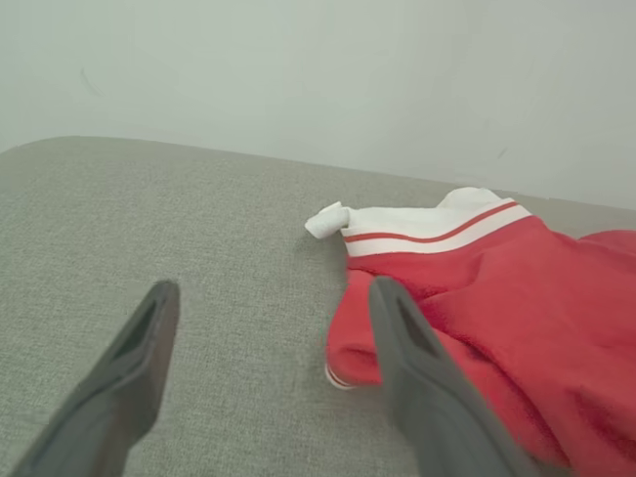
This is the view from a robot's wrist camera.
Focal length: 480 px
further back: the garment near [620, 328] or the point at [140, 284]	the point at [140, 284]
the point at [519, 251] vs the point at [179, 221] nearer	the point at [519, 251]
